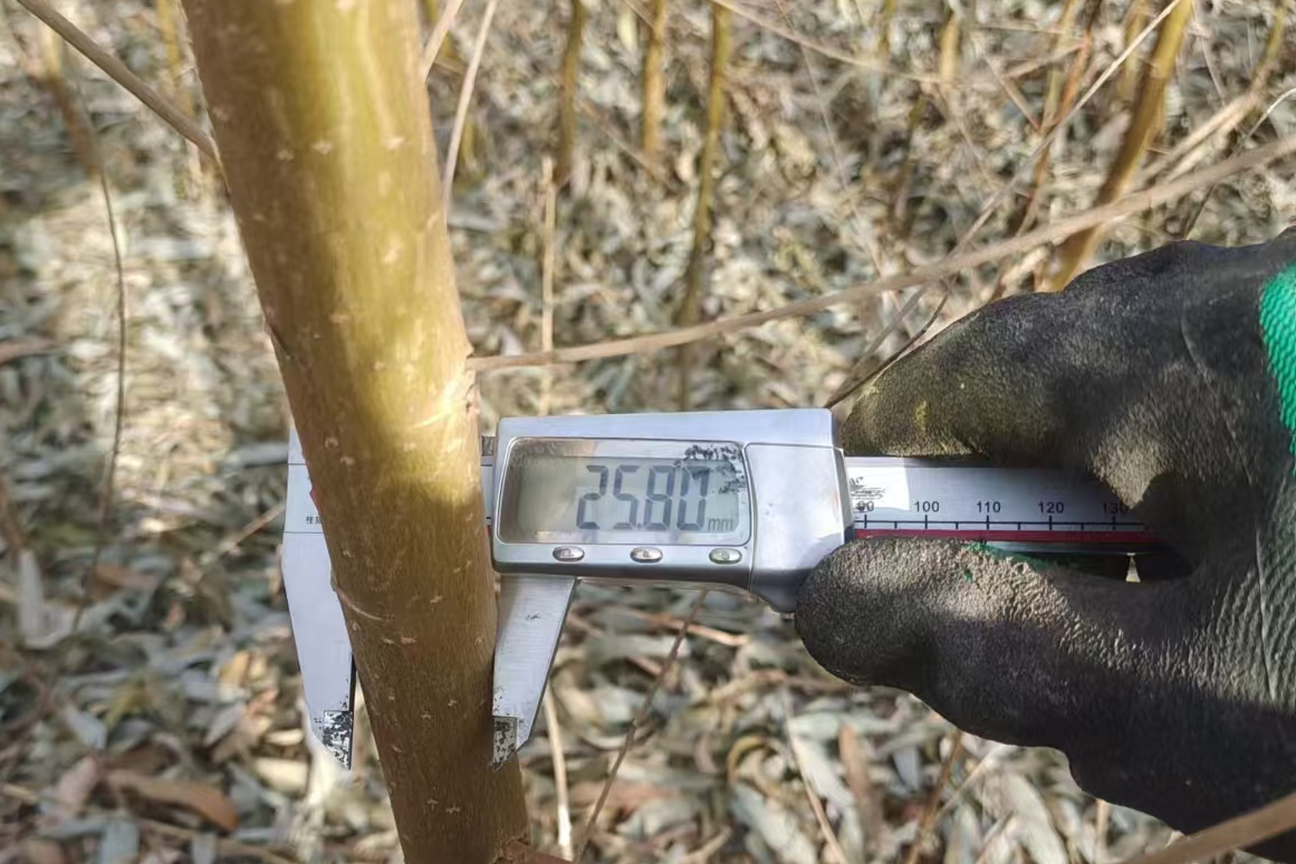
How big is the caliper display screen along its longest side? No need to be exact. -> 4 cm
What's the camera depth reading for the caliper lower jaw near (525, 653)? No need to be exact. -> 26 cm
